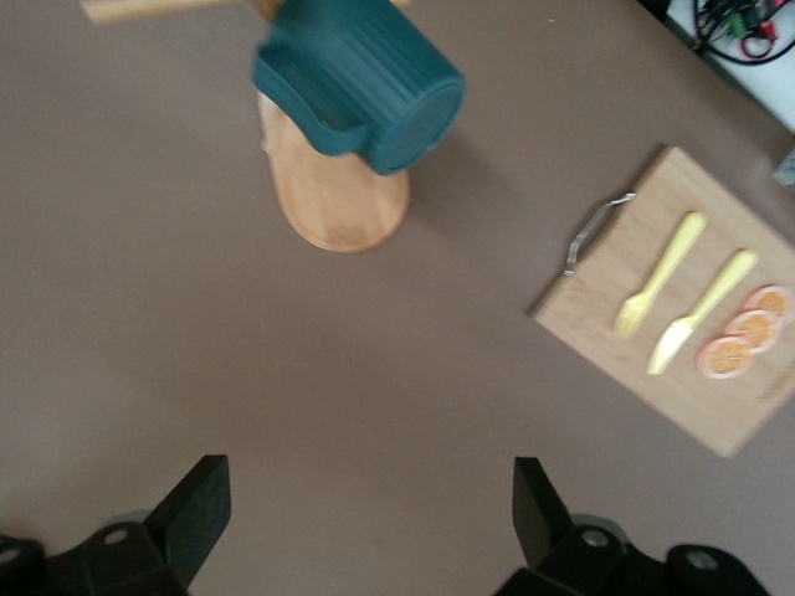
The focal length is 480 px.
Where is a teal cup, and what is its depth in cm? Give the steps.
Position in the image: (352, 71)
Endpoints: (301, 130), (411, 23)
Size in pixels = √((411 - 301)² + (130 - 23)²) = 153 px
Physical size ≈ 8.9 cm
Distance from the camera = focal length · physical size / size in pixels = 480 · 8.9 / 153 = 27.9 cm
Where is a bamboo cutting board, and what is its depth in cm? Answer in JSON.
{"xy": [722, 412], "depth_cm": 60.1}
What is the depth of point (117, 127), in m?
0.495
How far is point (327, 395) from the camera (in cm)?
58.3
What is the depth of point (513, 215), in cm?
53.9
